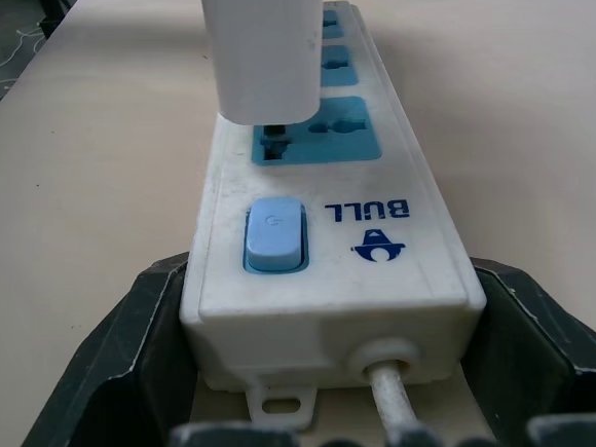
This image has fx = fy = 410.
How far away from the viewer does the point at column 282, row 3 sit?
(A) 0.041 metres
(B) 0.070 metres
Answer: (B)
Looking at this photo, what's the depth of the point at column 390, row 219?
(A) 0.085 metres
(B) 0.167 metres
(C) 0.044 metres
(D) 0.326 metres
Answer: (A)
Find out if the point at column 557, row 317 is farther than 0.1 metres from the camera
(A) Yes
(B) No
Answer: (B)
